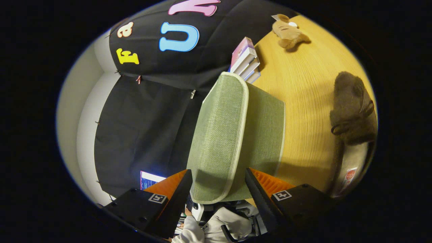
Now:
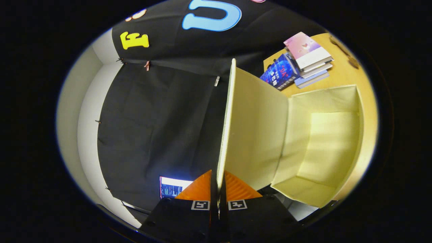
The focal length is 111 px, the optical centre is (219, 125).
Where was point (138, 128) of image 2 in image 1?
[128, 130]
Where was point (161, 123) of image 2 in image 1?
[146, 128]
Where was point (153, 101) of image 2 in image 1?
[141, 109]
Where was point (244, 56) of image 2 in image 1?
[212, 71]
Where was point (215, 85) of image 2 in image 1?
[191, 97]
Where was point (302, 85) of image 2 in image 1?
hidden
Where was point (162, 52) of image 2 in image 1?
[149, 69]
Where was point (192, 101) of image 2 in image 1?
[171, 110]
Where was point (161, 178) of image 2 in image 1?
[141, 172]
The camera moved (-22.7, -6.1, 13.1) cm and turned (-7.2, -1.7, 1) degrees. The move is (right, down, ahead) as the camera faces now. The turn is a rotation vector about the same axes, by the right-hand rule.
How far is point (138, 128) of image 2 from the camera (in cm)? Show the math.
Match in image 1: (128, 130)
Lens distortion: too large to triangulate
Estimated depth ≈ 75.5 cm
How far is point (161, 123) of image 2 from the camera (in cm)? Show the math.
Match in image 1: (146, 128)
Lens distortion: too large to triangulate
Estimated depth ≈ 81.1 cm
